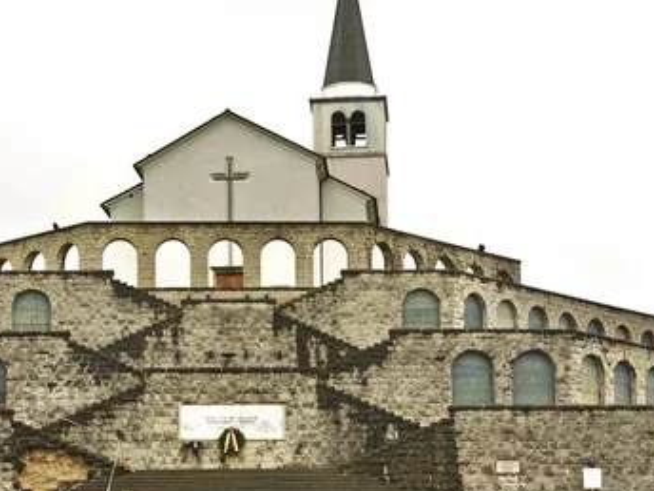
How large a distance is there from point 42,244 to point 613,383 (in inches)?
925

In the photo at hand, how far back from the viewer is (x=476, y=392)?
174ft

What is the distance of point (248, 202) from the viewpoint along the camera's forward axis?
2681 inches

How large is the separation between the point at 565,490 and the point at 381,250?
2026 centimetres

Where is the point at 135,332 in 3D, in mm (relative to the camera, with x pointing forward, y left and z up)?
(56838, 6755, -3060)

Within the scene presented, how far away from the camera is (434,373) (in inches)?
2070

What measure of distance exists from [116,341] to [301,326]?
651 cm

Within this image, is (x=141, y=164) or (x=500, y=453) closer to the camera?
(x=500, y=453)

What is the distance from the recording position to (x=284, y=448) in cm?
4821

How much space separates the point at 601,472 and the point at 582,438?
1.11 m

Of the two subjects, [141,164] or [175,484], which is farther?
[141,164]

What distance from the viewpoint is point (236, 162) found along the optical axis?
68.5 m

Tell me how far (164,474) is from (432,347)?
11234 mm

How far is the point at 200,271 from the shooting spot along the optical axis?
205 feet

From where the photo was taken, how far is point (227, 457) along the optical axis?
157ft

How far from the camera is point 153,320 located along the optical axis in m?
57.4

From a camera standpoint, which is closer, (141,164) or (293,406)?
(293,406)

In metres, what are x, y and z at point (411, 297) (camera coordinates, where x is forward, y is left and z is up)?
(58.48, -3.06, -1.89)

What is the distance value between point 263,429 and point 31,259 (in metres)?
20.2

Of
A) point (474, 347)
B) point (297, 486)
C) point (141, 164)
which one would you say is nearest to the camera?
point (297, 486)

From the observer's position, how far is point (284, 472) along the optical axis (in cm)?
4534

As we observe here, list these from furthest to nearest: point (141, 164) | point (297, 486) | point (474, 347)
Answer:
point (141, 164) > point (474, 347) > point (297, 486)

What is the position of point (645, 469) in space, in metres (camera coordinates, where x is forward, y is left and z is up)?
(47.14, -9.22, -6.46)
